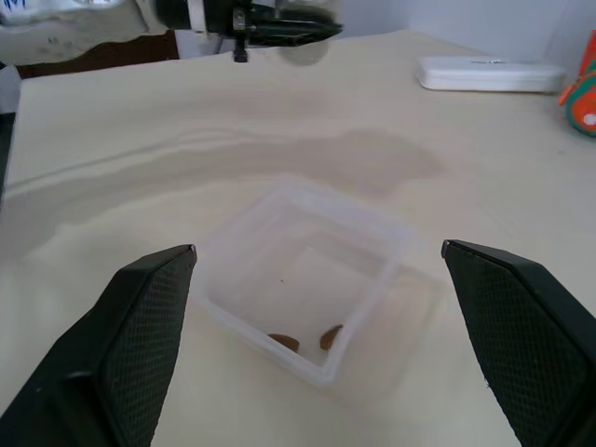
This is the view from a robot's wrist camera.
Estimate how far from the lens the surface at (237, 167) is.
38.5 centimeters
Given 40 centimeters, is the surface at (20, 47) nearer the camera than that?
yes
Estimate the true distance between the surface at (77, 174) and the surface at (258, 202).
19.4 centimeters
